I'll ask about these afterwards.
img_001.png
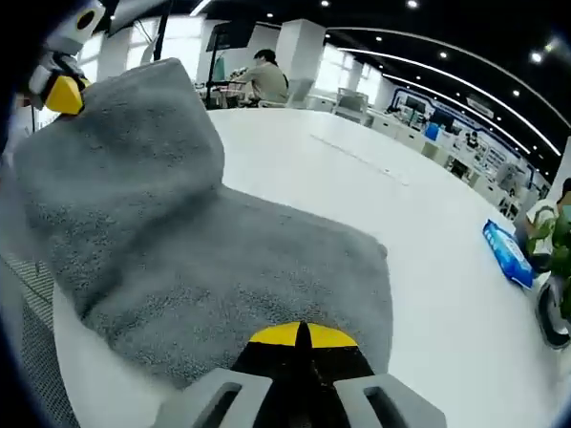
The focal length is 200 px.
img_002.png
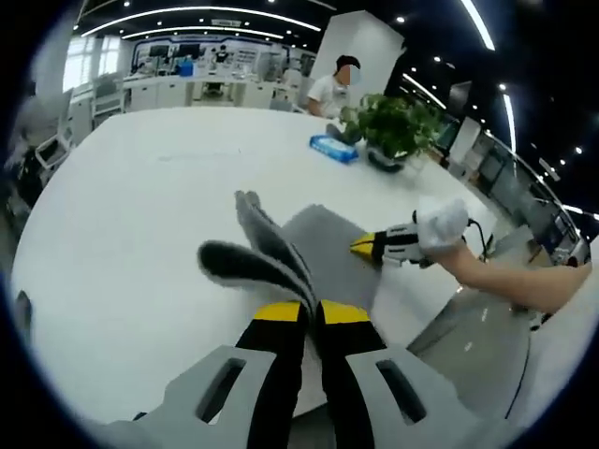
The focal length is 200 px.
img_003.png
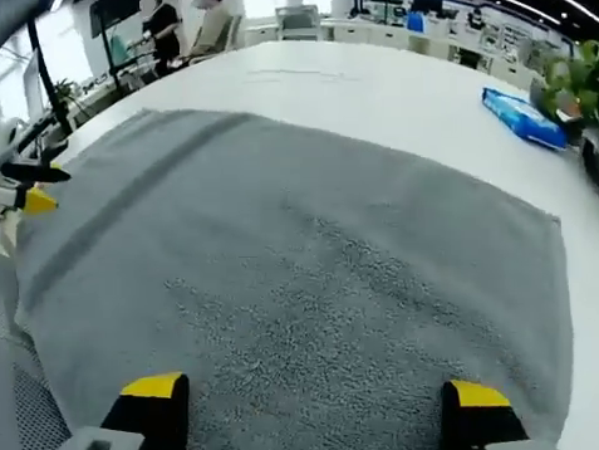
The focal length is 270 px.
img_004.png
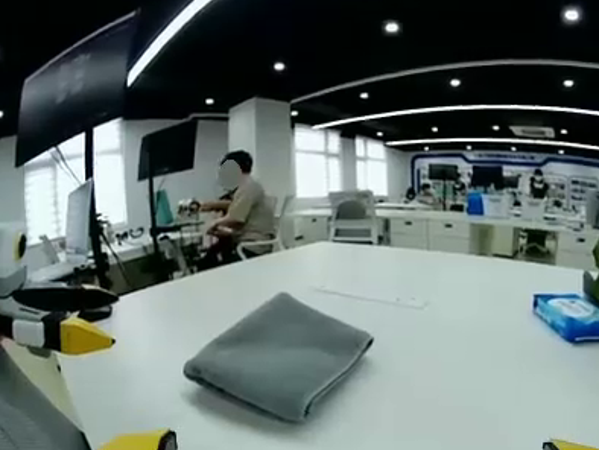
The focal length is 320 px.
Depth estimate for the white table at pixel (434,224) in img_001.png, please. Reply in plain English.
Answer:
Somewhere near 10.6 in.
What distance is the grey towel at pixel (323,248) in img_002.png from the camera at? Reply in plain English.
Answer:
Around 13.5 in.
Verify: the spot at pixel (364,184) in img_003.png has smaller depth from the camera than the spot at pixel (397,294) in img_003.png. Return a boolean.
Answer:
False
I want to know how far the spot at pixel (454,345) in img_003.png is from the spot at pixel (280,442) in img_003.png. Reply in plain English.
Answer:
Around 4.0 in, point to point.
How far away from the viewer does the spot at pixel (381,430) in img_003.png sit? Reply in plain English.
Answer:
Maybe 3.5 in.
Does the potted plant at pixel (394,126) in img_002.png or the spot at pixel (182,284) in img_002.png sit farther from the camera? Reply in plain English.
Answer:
The potted plant at pixel (394,126) in img_002.png is the more distant one.
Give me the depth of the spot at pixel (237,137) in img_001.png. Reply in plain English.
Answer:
Its depth is about 17.0 in.
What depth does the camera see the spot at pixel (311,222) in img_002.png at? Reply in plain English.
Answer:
About 15.1 in.
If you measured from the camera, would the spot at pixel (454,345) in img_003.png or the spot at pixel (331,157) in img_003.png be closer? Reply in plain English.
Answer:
It's the spot at pixel (454,345) in img_003.png.
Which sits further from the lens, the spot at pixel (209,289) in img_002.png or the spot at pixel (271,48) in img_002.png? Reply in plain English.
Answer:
I'd go with the spot at pixel (271,48) in img_002.png.
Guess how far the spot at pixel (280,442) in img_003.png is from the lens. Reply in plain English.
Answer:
Somewhere near 3.5 in.
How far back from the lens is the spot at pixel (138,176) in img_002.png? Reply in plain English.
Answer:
That's 12.9 in.
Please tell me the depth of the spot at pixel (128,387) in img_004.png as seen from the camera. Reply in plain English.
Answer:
Approximately 14.0 in.
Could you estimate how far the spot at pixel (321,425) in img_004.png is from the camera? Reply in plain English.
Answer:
About 10.7 in.
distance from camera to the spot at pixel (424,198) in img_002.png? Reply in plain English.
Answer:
Looks like 9.5 in.
